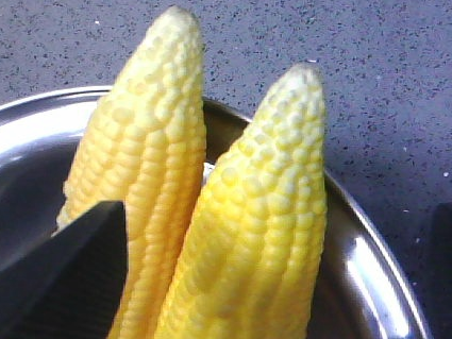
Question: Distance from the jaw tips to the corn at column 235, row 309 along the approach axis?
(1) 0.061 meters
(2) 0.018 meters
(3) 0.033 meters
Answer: 2

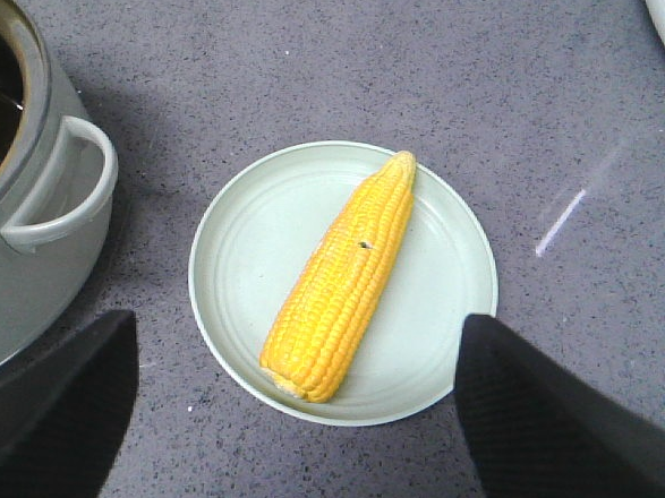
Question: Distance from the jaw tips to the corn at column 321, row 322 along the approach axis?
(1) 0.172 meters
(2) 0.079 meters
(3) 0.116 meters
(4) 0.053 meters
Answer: 1

